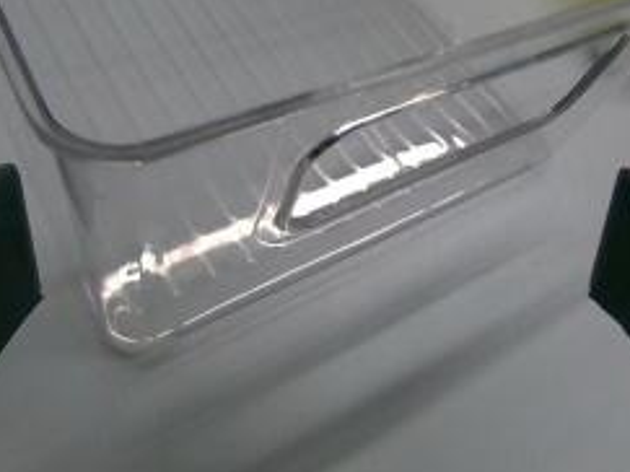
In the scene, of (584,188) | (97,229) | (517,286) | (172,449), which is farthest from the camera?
(584,188)

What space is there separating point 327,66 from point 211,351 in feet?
0.34

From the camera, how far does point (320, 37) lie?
0.638 feet

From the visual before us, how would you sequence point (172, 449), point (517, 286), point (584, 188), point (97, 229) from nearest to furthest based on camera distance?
point (172, 449) < point (97, 229) < point (517, 286) < point (584, 188)

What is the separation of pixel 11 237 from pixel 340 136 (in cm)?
11.4

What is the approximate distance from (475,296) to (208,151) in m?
0.09

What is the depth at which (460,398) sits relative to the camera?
14.2 cm

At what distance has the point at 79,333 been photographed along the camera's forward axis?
0.13 m

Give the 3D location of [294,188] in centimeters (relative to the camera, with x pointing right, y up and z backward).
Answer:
(-0.6, 1.4, -16.1)

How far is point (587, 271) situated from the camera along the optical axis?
171 millimetres

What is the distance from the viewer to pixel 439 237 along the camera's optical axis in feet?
0.54

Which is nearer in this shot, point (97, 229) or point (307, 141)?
point (97, 229)

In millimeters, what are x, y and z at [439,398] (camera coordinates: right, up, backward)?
(30, -40, -141)

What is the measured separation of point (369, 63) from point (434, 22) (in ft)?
0.13

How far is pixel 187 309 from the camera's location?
13.6 cm

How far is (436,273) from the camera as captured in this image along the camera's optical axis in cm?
15.8

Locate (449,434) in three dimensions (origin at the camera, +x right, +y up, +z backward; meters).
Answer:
(0.032, -0.047, -0.137)

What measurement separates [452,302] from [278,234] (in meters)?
0.05

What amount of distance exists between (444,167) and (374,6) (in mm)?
74

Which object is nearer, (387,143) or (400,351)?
(400,351)

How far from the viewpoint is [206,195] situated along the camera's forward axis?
153mm

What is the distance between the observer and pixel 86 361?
124 millimetres
